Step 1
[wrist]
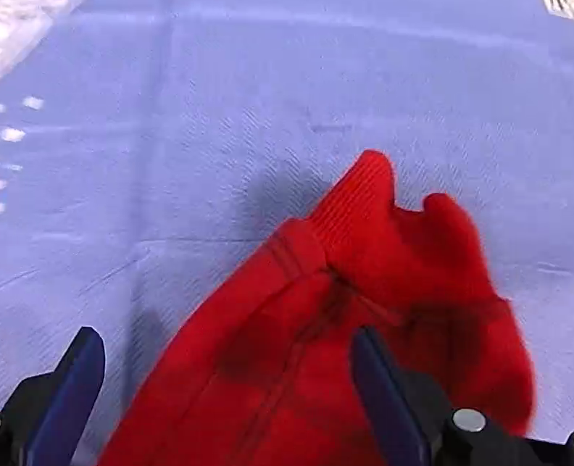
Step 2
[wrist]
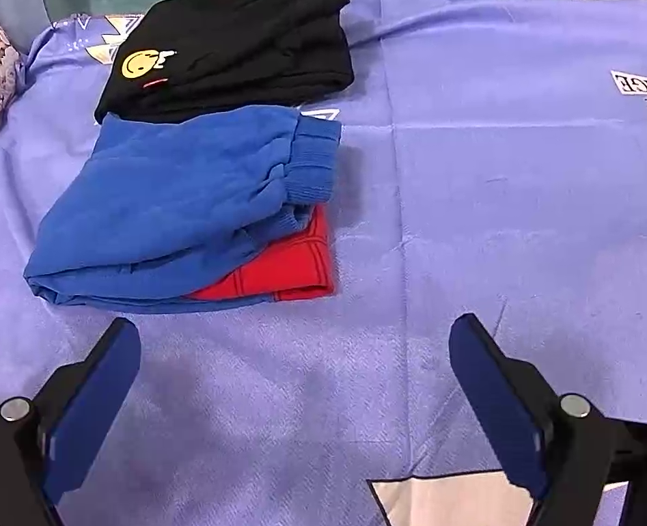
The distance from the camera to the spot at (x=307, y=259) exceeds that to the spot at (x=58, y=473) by 7.9 inches.
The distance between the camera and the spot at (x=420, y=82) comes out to 15.6 inches.
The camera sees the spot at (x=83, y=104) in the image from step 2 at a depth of 18.5 inches.
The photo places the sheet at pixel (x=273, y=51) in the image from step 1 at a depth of 8.4 inches.
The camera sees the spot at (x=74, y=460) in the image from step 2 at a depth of 2.8 inches.
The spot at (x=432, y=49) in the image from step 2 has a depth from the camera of 16.7 inches.
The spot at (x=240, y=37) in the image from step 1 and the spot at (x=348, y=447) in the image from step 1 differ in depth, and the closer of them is the spot at (x=348, y=447) in the image from step 1.
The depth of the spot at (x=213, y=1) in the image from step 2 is 16.1 inches.
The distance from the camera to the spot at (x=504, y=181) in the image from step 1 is 8.1 inches.
